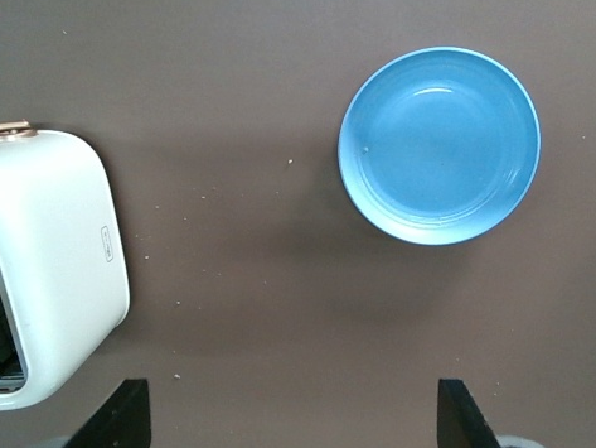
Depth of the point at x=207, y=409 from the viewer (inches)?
24.8 in

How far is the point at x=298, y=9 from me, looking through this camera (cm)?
46.5 cm

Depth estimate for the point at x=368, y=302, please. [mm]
561 mm

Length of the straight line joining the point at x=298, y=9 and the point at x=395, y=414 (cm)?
48.2 cm

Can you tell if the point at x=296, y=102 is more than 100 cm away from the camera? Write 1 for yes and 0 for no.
0

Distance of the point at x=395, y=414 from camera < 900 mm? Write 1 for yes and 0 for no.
1

